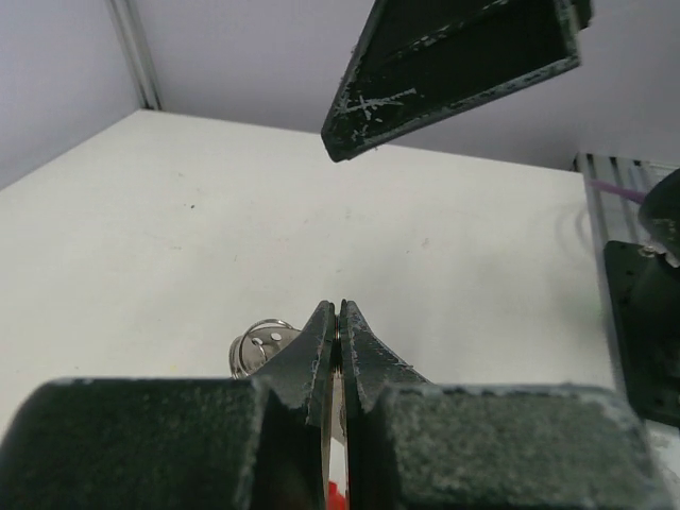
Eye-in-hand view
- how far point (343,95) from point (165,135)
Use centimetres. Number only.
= 58.1
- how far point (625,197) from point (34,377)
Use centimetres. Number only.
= 61.7
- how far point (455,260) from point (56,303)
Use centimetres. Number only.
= 38.1
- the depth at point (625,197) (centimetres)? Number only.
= 48.1
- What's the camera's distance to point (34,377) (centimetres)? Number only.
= 32.4
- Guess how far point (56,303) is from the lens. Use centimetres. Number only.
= 38.1
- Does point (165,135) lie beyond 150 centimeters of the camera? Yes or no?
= No
